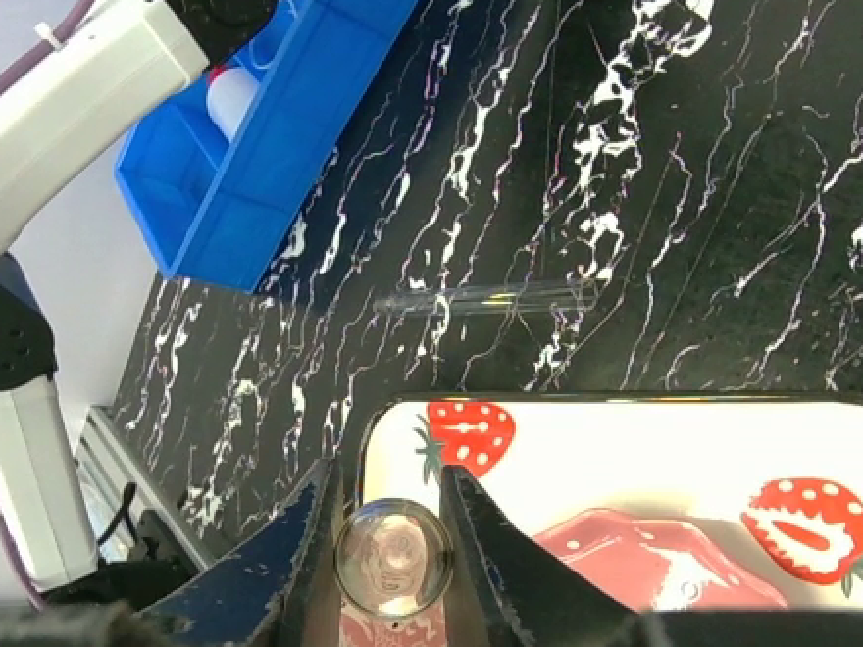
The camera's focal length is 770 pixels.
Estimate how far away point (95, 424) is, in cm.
91.7
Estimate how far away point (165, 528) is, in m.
0.753
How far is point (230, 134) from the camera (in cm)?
65.9
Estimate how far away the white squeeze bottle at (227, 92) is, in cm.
66.6
